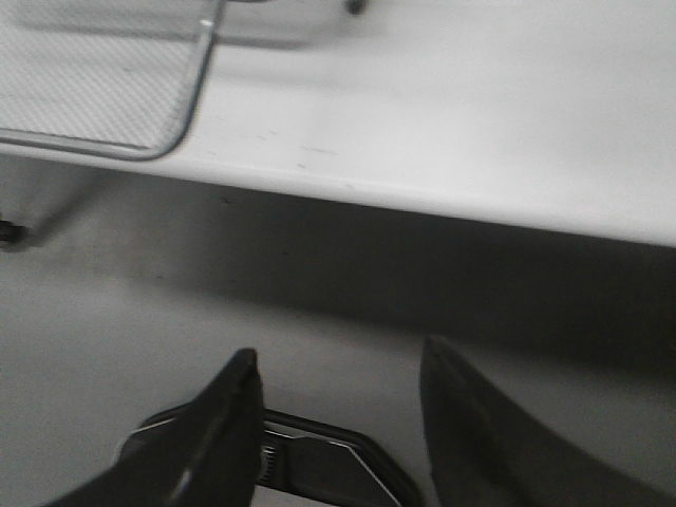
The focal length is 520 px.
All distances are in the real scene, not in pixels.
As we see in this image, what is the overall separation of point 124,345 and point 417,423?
2.112 feet

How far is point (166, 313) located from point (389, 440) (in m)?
0.542

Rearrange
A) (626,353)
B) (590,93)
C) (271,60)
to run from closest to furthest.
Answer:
1. (590,93)
2. (271,60)
3. (626,353)

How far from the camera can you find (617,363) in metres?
0.952

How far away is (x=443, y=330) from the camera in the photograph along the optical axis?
1031 millimetres

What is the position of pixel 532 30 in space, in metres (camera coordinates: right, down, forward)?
(0.113, -0.121, 0.300)

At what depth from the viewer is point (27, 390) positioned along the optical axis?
45.43 inches

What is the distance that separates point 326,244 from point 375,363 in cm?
26.8

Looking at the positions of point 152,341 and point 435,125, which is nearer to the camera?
point 435,125

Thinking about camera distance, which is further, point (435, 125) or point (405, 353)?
point (405, 353)

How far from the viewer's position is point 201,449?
0.073 meters

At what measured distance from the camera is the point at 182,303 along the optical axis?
114.2 centimetres

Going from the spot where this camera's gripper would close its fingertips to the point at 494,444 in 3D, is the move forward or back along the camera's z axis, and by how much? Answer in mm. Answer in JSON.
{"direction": "back", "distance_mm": 44}

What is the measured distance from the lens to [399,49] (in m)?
0.313

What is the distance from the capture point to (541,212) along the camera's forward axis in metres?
0.280

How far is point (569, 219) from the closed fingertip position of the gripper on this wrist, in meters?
0.206

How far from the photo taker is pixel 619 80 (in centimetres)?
28.5

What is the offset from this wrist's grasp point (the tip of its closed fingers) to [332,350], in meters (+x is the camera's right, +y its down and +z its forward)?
(-0.008, 0.190, 0.946)

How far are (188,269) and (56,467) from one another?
0.492 metres

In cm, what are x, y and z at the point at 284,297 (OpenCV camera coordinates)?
(-10.7, 11.9, 110.6)

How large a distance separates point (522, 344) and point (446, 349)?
3.174ft

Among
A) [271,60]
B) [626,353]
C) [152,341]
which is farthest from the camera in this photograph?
[152,341]

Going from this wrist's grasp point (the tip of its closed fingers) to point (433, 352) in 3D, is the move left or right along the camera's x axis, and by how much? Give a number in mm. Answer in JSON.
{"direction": "right", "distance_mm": 18}

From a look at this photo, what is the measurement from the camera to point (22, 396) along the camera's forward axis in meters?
1.153

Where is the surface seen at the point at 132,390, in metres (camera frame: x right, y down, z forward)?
(-0.429, 0.316, 1.112)

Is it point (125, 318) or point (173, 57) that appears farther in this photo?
point (125, 318)

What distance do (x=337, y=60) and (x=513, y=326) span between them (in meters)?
0.817
